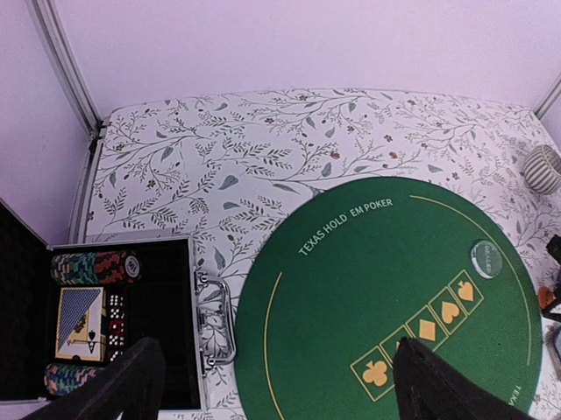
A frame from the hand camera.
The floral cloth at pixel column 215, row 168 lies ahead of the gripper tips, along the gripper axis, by 0.357 m.
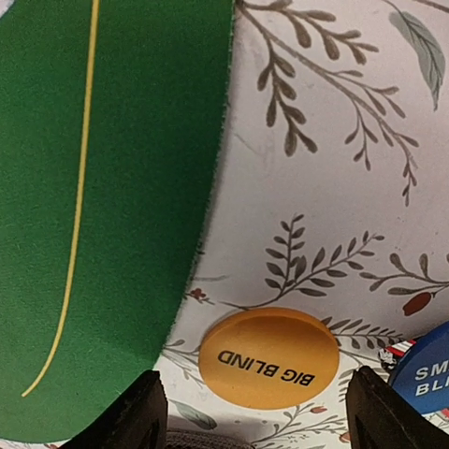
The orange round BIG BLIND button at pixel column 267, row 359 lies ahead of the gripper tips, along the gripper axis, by 0.007 m.
